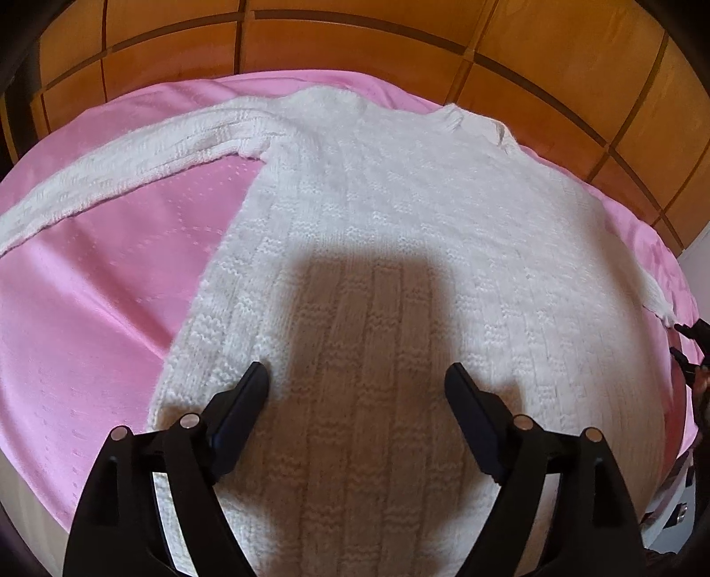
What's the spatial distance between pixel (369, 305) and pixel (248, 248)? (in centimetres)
7.3 centimetres
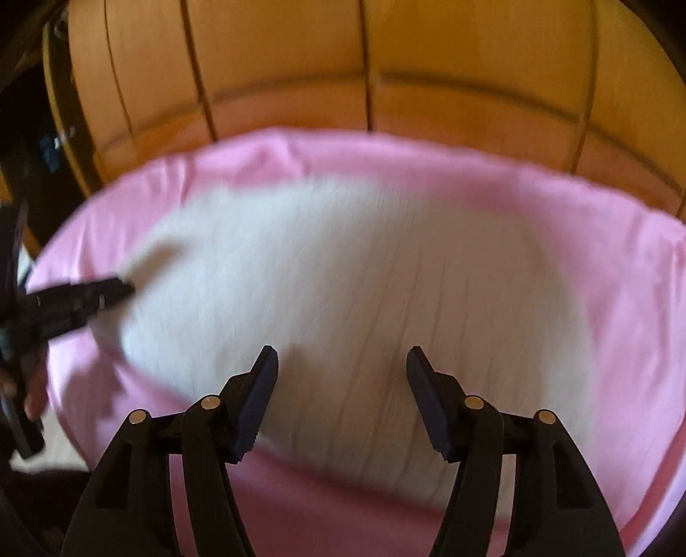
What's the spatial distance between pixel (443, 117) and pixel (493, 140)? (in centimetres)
9.5 centimetres
